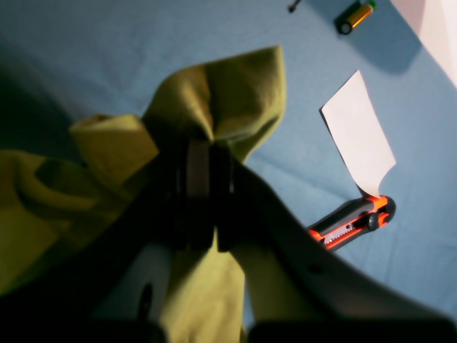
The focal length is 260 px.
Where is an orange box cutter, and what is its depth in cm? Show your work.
Location: (365, 213)
Opposite edges: (344, 203), (360, 235)
Size in the image = sqrt((360 - 344)^2 + (235 - 203)^2) = 36 px
True size: about 3.9 cm
Distance from the camera = focal length * true size / size in the image = 260 * 3.9 / 36 = 28.2 cm
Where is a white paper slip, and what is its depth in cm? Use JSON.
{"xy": [348, 112], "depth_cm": 28.8}
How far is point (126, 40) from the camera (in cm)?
17.2
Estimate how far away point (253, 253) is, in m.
0.079
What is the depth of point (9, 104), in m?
0.145
